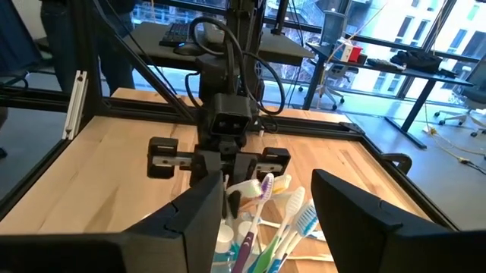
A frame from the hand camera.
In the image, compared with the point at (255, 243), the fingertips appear higher.
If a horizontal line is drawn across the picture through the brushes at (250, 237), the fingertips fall above it.
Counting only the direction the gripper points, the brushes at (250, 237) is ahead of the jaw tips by 10.7 cm.
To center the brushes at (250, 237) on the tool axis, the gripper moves 0.9 cm left and 13.4 cm down.
